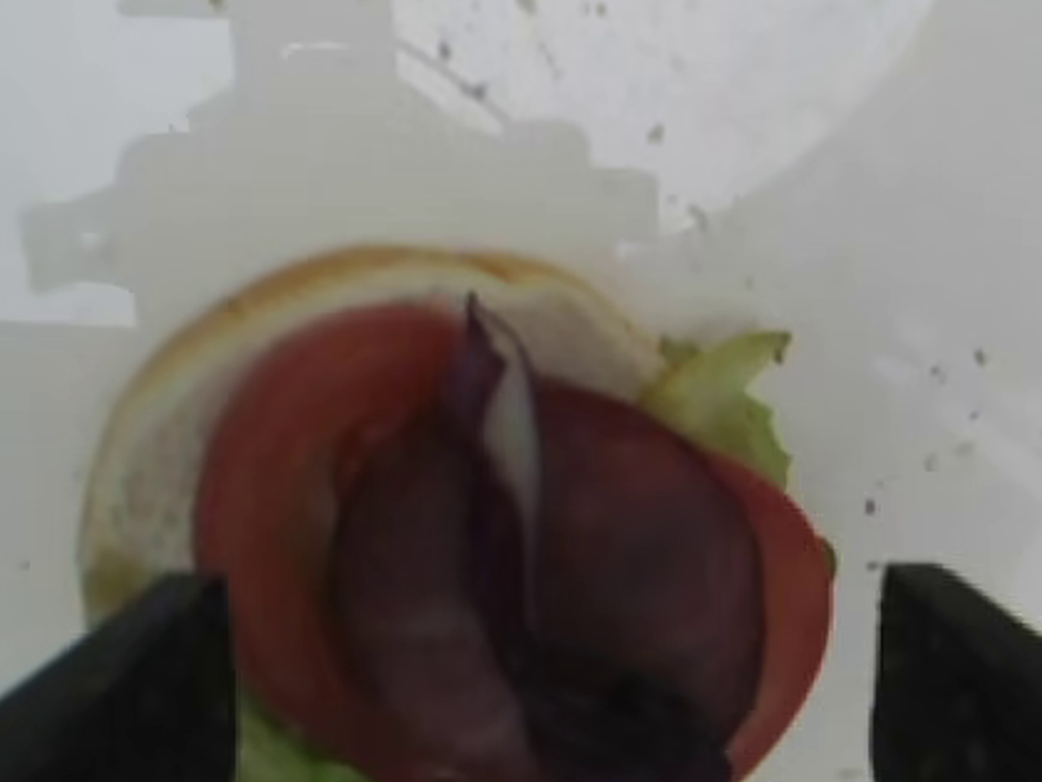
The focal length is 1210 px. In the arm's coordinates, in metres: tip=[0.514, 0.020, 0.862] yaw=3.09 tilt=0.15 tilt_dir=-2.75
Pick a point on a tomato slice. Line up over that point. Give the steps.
Tomato slice: pixel (343, 381)
Where the gripper would land: (536, 580)
Offset right in the image ~ -0.021 m
Offset up in the image ~ 0.017 m
Image right, in the arm's axes = (cos(yaw), sin(yaw)) = (cos(3.09), sin(3.09)) = (-0.999, 0.052)
Image up, in the arm's axes = (-sin(yaw), cos(yaw)) = (-0.052, -0.999)
Move = offset right * image right + offset up * image up = -0.021 * (-0.999, 0.052) + 0.017 * (-0.052, -0.999) = (0.020, -0.018) m
Target = tip + move = (0.514, 0.020) + (0.020, -0.018) = (0.534, 0.002) m
Distance to move = sqrt(0.020**2 + (-0.018)**2) = 0.027 m
Lined up before moving (within 0.02 m)? 0.027 >= 0.02, so no
